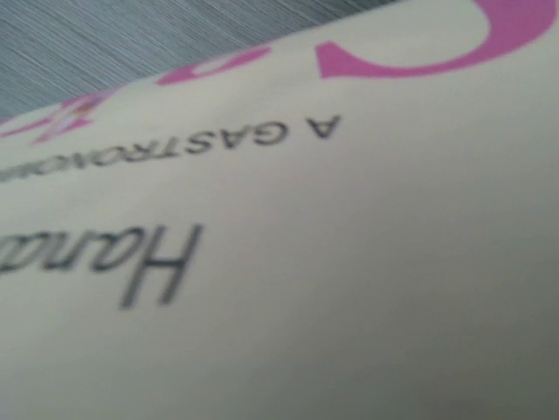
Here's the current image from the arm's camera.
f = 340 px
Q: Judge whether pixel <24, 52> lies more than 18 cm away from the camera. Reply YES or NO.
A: YES.
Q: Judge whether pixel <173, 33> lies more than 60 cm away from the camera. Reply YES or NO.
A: NO.
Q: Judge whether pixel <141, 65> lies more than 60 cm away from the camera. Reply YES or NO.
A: NO.
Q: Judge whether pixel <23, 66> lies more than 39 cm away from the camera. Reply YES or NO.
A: NO.
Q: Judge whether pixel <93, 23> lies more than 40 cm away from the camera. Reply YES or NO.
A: NO.
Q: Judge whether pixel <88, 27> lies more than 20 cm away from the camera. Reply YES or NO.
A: YES.
